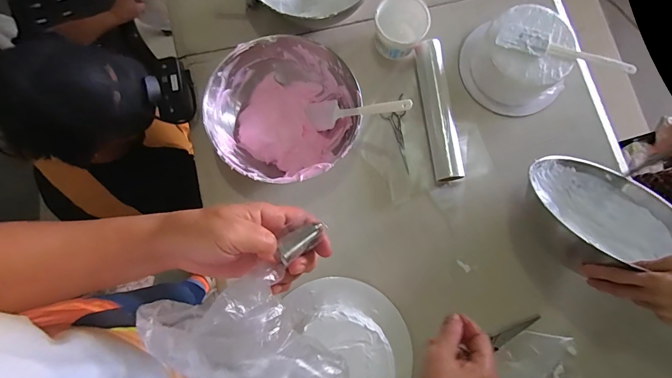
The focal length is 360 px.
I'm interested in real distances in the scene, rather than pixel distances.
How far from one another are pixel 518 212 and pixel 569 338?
0.719 ft

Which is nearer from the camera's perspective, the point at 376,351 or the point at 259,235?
the point at 259,235

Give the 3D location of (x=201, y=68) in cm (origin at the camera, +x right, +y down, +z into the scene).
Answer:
(-25.2, -22.5, 66.8)

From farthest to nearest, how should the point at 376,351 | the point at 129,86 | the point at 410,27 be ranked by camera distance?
the point at 410,27 → the point at 129,86 → the point at 376,351

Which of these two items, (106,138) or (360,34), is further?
(360,34)

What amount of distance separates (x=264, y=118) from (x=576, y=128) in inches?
21.58

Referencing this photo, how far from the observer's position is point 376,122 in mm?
652

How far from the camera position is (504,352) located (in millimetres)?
584

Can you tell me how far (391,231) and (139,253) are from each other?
415 millimetres

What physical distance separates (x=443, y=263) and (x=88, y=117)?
23.76 inches

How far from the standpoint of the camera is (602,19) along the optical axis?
61.90 inches

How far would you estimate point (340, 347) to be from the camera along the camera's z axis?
1.623 ft

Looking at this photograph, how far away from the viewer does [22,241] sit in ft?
1.01

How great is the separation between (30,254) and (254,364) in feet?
0.71

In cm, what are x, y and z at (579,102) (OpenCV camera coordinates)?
(43.5, -15.5, 63.9)

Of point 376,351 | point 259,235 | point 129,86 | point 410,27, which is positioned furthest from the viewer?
point 410,27

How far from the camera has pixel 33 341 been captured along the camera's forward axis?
0.22 m

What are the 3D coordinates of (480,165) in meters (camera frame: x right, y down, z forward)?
(0.258, -0.041, 0.641)

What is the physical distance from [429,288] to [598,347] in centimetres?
30.9

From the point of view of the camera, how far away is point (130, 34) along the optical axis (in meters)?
1.05

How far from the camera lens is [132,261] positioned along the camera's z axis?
12.42 inches

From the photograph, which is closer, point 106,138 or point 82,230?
point 82,230

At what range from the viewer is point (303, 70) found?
625 millimetres
